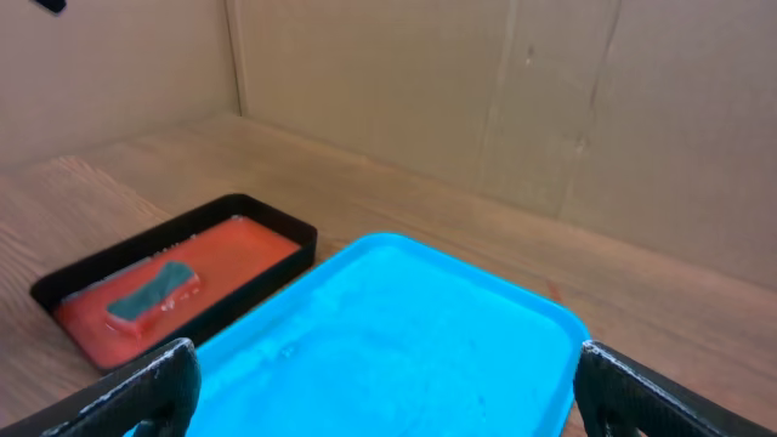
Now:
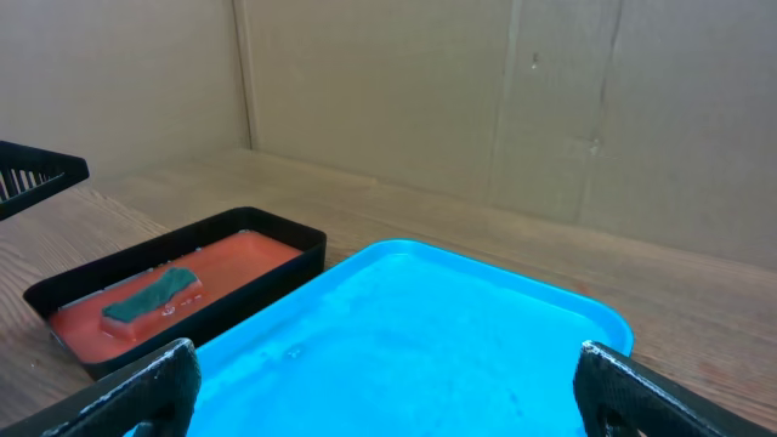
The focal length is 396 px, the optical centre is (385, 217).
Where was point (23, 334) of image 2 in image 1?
[32, 325]
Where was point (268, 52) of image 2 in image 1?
[257, 16]
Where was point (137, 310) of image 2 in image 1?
[139, 307]
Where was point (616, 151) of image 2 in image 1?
[600, 153]
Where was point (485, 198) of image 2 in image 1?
[472, 185]
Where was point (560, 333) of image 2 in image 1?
[528, 337]
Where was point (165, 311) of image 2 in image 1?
[165, 305]
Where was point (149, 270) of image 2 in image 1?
[146, 259]
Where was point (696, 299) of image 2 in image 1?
[655, 304]
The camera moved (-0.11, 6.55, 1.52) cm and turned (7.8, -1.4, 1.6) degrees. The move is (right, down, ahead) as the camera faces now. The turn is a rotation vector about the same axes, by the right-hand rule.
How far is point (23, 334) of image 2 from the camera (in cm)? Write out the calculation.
Same point in image 1: (32, 325)
Lens distortion: small
Corrected for the turn = (32, 325) rotated by (-7.8, 1.4, -1.6) degrees = (36, 393)
Parallax in y = 393 - 334 = 59 px
Pixels from centre = 393 - 217 = 176 px
Depth = (focal length * move down - pixels from centre * move ahead) / parallax = (396 * 6.55 - 176 * 1.52) / 59 = (2593.8 - 267.52) / 59 = 2326.28 / 59 = 39.4 cm
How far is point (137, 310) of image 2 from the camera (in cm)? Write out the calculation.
Same point in image 1: (139, 307)
Lens distortion: small
Corrected for the turn = (139, 307) rotated by (-7.8, 1.4, -1.6) degrees = (146, 371)
Parallax in y = 371 - 310 = 61 px
Pixels from centre = 371 - 217 = 154 px
Depth = (focal length * move down - pixels from centre * move ahead) / parallax = (396 * 6.55 - 154 * 1.52) / 61 = (2593.8 - 234.08) / 61 = 2359.72 / 61 = 38.7 cm
